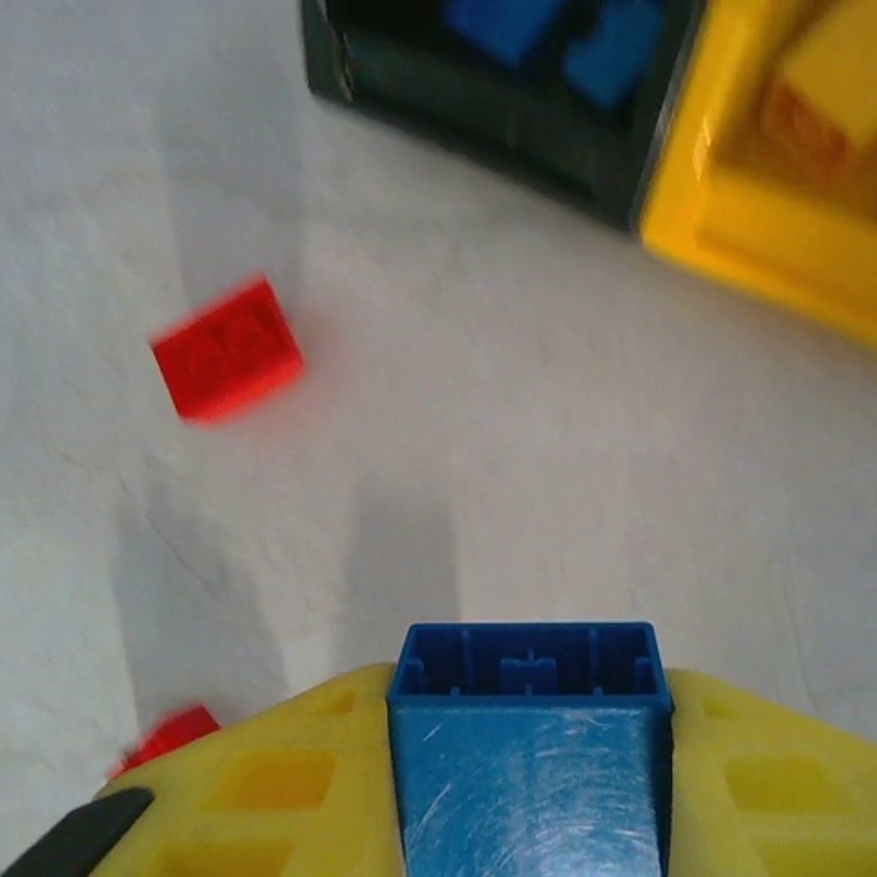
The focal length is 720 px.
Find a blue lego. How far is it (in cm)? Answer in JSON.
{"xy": [527, 775], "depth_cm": 7.6}
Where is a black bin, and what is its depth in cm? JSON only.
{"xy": [490, 110], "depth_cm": 21.0}
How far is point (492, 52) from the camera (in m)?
0.235
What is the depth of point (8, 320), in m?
0.287
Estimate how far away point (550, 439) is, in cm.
24.0
